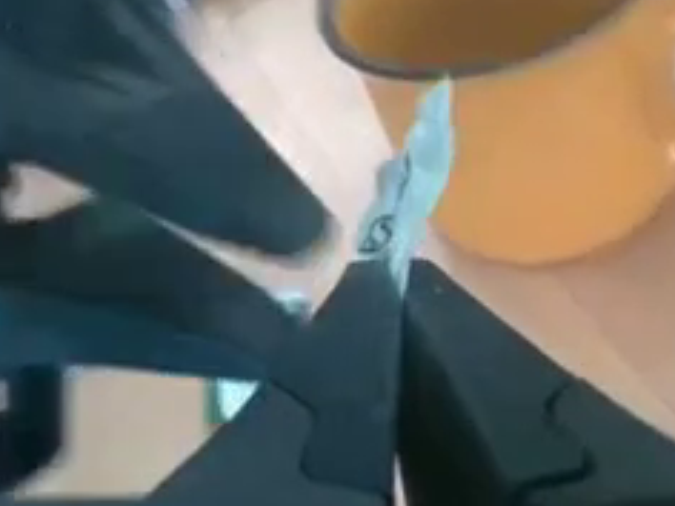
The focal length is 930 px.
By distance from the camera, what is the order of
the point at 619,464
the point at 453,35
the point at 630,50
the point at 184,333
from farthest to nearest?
1. the point at 453,35
2. the point at 630,50
3. the point at 184,333
4. the point at 619,464

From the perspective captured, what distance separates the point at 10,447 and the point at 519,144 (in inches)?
6.38

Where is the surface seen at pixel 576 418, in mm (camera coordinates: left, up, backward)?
(-17, -12, -70)

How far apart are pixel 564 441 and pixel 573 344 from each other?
23.9 cm

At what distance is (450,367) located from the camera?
81mm

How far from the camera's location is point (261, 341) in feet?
0.47

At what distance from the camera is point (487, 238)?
0.32 metres

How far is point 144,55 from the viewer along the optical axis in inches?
5.93

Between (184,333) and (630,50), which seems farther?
(630,50)

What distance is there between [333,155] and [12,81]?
0.27 m

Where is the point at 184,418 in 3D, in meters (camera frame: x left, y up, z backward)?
(0.055, -0.058, -0.338)

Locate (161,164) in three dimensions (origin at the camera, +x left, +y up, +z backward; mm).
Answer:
(26, 13, -133)

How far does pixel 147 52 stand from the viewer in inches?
5.98

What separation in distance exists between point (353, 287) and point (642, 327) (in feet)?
0.72

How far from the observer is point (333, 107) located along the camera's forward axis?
43.2 cm

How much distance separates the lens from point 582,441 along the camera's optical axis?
0.07 meters

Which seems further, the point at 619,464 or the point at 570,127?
the point at 570,127

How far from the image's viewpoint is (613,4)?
256 millimetres

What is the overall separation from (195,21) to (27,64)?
42.0 cm

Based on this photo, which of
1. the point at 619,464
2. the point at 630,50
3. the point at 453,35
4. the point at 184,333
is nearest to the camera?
the point at 619,464

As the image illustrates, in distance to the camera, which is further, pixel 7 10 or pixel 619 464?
pixel 7 10

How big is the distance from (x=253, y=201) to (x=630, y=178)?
19.9cm

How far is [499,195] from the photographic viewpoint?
295 mm
